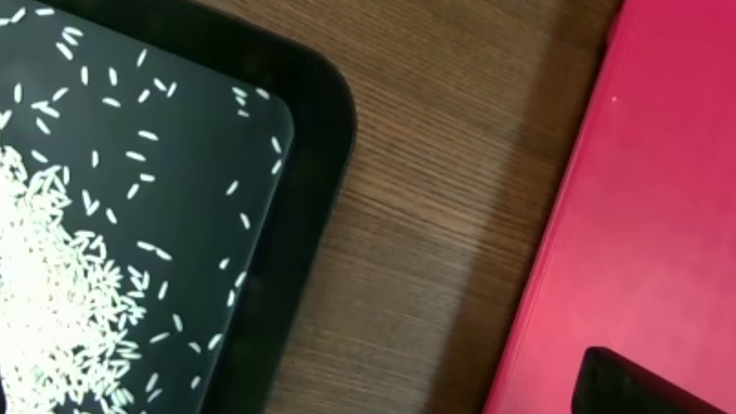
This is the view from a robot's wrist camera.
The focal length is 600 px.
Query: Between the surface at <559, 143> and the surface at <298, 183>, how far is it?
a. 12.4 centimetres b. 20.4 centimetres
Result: a
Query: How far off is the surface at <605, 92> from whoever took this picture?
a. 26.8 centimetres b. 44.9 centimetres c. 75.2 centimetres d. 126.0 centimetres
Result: a
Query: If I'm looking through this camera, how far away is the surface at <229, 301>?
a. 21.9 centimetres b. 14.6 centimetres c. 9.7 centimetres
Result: a
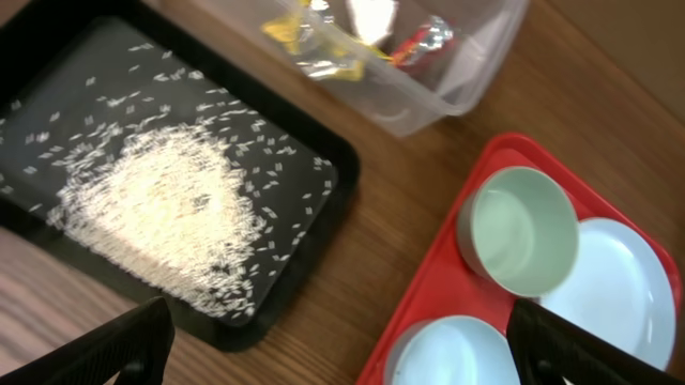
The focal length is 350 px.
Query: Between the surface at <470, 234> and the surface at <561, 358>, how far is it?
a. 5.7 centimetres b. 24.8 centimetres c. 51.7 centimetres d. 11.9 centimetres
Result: b
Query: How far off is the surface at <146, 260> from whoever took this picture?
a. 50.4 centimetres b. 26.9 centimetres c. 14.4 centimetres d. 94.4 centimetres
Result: b
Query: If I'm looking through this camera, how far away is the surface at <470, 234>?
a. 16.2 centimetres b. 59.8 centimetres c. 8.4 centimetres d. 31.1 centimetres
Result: d
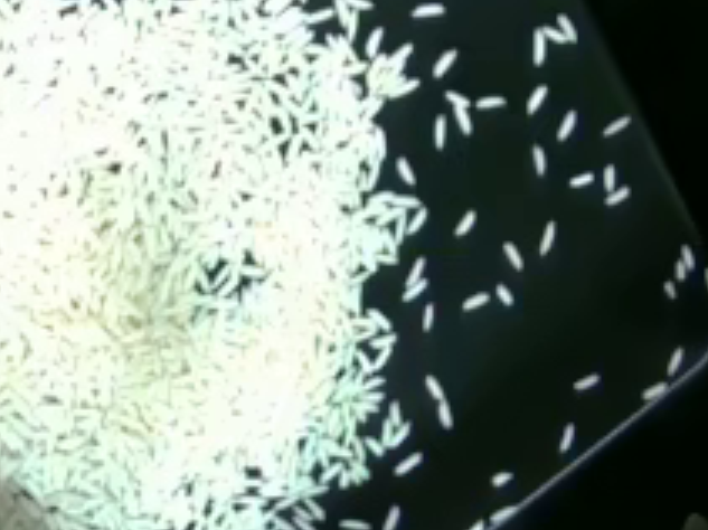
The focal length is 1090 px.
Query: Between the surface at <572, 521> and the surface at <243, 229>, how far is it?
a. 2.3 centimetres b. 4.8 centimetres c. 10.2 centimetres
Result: c
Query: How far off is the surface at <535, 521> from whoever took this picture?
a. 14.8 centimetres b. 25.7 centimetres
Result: b
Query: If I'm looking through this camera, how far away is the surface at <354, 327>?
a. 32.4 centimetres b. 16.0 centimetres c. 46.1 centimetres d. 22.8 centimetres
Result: d
